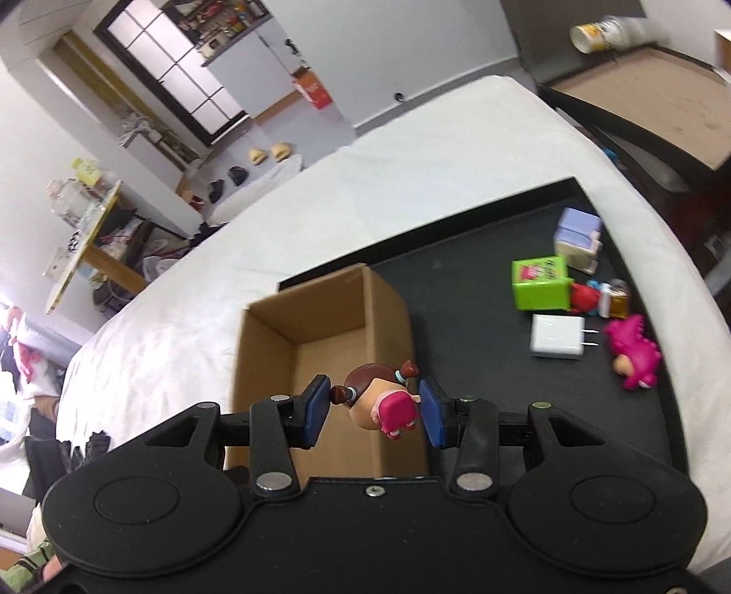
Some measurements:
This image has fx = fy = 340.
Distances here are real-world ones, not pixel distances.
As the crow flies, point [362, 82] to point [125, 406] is 1.48 m.
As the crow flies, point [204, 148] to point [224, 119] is 0.34 m.
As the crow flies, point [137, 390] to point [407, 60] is 1.53 m.
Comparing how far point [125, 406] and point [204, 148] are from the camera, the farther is point [204, 148].
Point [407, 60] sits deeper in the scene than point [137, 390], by 0.60 m.
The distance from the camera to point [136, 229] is 1.32 m.
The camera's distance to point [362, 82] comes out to 1.28 m.
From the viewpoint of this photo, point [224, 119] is 2.58 m away.
